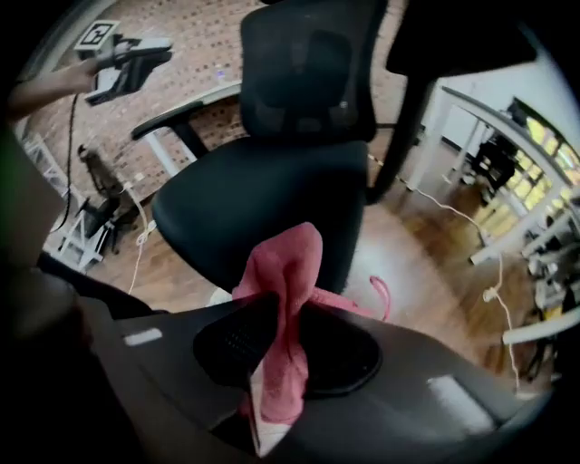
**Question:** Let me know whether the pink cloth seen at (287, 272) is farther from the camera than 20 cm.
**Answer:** no

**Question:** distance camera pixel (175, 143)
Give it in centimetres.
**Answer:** around 105.1 cm

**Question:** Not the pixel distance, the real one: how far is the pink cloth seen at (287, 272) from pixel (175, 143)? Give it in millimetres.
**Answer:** around 1811 mm

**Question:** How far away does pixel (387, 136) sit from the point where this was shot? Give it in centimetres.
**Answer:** around 148.3 cm

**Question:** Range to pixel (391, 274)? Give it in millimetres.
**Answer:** around 572 mm

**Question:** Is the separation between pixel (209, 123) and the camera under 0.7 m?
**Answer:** no

